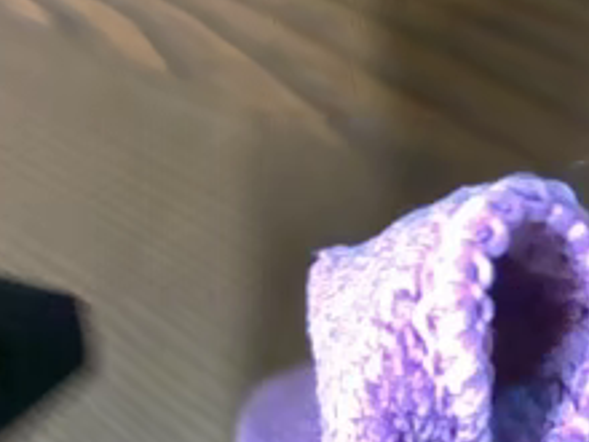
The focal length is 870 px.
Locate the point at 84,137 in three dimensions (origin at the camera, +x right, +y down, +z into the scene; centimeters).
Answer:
(-6.8, -2.7, 30.1)

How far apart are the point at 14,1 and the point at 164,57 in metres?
0.08

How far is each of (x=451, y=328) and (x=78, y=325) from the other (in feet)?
0.32

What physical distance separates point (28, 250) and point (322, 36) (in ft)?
0.39

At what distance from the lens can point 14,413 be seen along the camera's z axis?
0.481 feet

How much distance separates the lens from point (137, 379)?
0.843 feet

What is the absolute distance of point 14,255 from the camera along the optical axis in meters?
0.30

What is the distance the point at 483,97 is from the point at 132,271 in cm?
11.7

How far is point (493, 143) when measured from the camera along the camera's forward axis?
0.23m

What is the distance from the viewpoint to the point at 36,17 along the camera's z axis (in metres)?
0.33

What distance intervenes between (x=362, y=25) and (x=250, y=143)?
0.160 ft

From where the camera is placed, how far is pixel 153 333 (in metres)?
0.26

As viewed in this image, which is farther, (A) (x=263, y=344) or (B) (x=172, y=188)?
(B) (x=172, y=188)

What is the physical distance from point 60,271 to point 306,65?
0.10m

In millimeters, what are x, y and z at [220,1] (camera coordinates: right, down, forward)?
(-23, -72, 294)

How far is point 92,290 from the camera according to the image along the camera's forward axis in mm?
276

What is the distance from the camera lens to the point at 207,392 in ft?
0.80

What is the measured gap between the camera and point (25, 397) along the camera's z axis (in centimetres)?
14.8

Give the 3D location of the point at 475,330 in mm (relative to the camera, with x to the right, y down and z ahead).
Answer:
(16, 10, 74)
